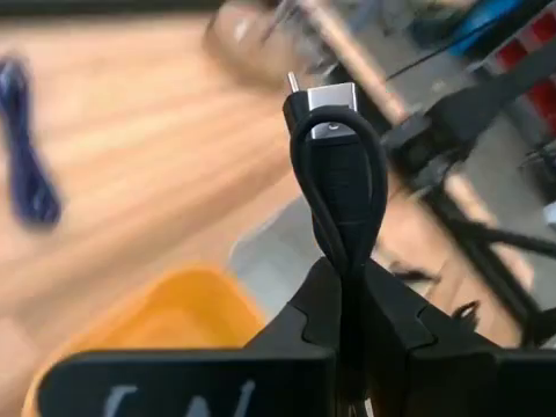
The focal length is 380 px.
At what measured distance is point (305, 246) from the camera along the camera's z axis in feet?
1.388

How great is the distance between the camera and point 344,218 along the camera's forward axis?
0.093m

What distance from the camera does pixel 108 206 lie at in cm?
35.6

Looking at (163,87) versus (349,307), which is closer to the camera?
(349,307)

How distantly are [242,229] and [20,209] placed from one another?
0.196 m

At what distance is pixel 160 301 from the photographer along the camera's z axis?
1.011ft

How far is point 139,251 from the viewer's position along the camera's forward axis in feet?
1.152

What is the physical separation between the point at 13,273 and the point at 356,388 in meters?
0.298

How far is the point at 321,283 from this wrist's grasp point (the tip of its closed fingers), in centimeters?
2.4

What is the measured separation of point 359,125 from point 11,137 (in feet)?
1.157

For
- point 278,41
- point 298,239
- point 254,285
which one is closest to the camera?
point 254,285

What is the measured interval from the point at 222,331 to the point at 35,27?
0.361m

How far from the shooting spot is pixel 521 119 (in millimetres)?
3641

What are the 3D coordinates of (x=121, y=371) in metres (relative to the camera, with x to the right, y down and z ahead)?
(-0.015, 0.015, 0.037)

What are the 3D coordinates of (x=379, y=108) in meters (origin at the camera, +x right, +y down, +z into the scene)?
(0.190, -0.187, 0.685)

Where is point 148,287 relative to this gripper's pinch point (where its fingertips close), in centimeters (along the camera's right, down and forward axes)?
(-11.2, 3.7, 16.9)

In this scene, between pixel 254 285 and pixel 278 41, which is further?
pixel 278 41

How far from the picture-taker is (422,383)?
53 mm

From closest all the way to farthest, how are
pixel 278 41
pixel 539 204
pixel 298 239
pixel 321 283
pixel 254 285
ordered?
pixel 321 283 → pixel 254 285 → pixel 298 239 → pixel 278 41 → pixel 539 204

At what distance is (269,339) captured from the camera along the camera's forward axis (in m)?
0.061

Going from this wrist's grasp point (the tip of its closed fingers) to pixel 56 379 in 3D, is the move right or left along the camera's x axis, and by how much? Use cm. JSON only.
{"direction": "left", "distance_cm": 4.2}

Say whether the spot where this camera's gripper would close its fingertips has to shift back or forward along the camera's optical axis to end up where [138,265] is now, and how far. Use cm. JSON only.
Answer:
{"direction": "forward", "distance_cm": 23.6}

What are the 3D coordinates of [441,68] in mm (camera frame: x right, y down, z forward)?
(1506, -1283, 3307)

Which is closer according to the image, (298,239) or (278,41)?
(298,239)

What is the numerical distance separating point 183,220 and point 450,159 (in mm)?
437

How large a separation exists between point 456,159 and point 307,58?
11.41 inches

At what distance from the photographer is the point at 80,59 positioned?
0.416 m
